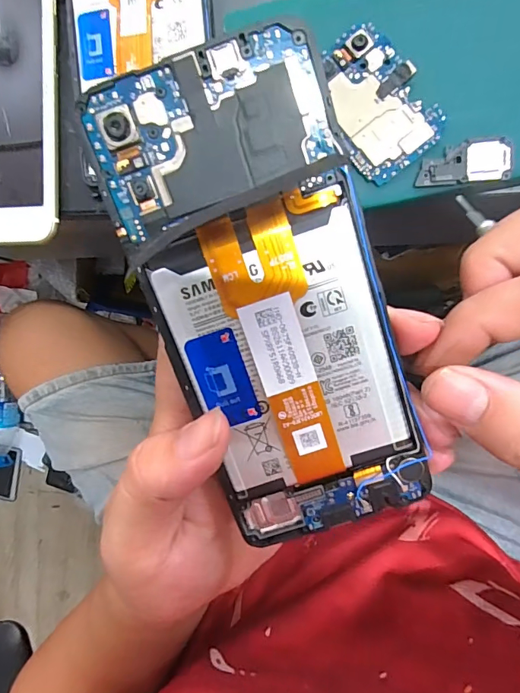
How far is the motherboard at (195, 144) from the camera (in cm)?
12.7
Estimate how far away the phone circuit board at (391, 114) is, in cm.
19.8
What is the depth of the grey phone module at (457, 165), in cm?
19.3
